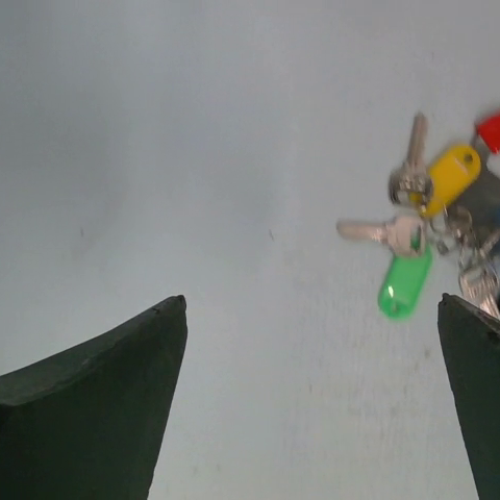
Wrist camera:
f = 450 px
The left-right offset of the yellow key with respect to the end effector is 8 cm right.
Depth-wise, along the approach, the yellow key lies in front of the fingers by 12 cm.
